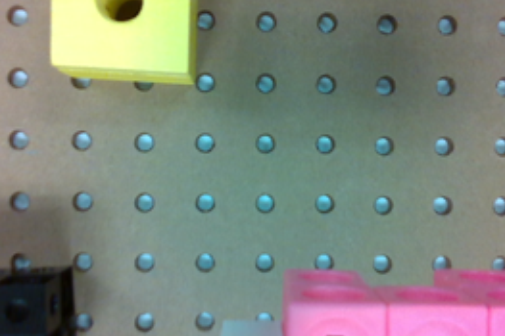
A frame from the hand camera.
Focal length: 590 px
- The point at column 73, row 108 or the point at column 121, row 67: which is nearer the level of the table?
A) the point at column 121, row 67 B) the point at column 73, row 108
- B) the point at column 73, row 108
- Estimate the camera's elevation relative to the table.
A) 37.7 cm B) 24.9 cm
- B) 24.9 cm
